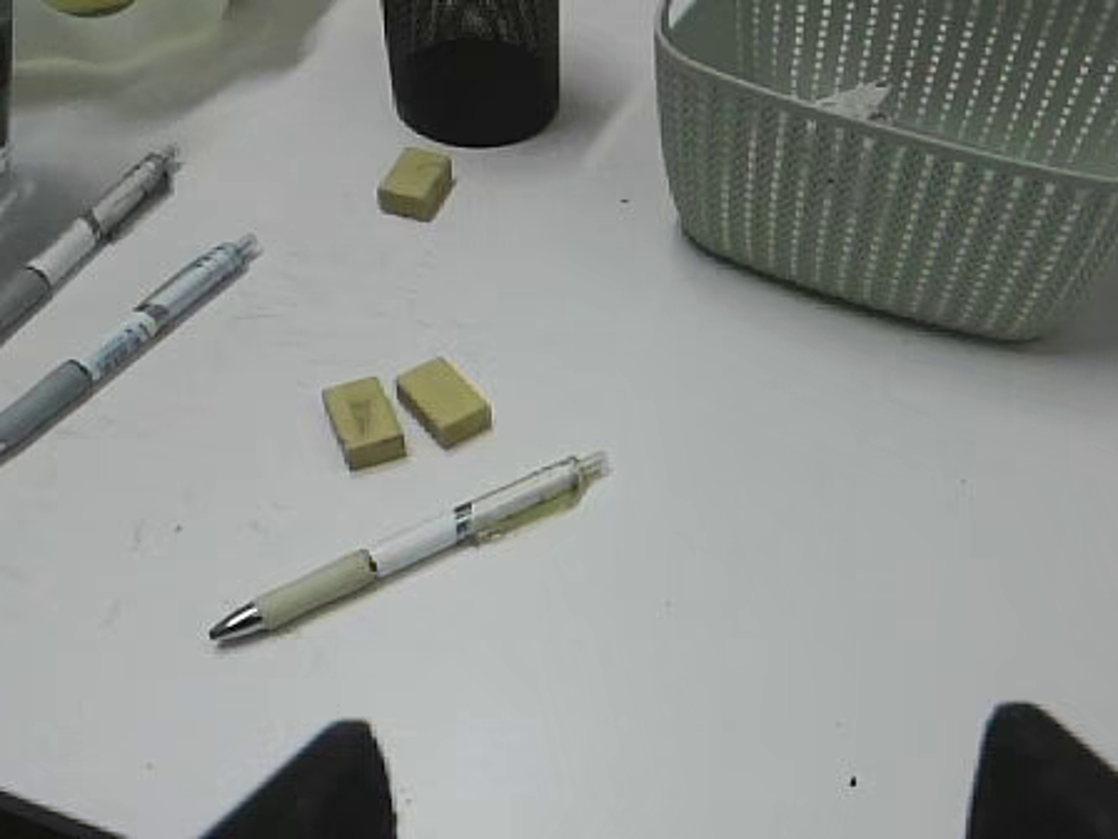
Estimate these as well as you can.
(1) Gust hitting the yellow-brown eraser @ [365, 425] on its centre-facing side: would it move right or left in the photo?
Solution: left
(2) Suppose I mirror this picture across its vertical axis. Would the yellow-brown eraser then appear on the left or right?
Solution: right
